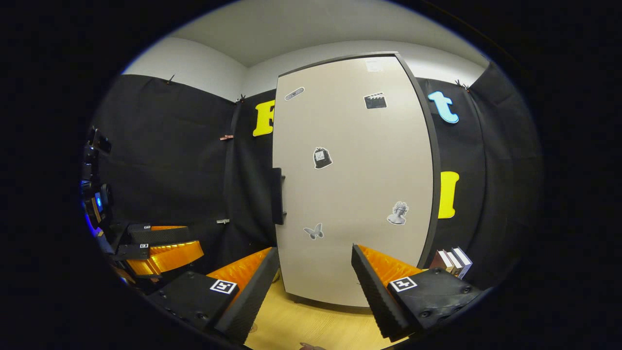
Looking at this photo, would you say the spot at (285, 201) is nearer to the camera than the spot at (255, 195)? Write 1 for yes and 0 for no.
1
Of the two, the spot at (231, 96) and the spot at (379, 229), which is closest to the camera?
The nearer to the camera, of the spot at (231, 96) and the spot at (379, 229), is the spot at (379, 229).
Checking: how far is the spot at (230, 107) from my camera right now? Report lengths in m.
The camera is separated from the spot at (230, 107) by 1.157 metres.
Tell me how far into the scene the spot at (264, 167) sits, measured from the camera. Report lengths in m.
The range from the camera to the spot at (264, 167) is 0.947 metres.
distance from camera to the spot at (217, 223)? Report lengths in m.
The camera's distance to the spot at (217, 223) comes out to 0.867 metres.
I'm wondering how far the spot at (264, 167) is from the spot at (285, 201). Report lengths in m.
The estimated distance from the spot at (264, 167) to the spot at (285, 201) is 0.629 metres.
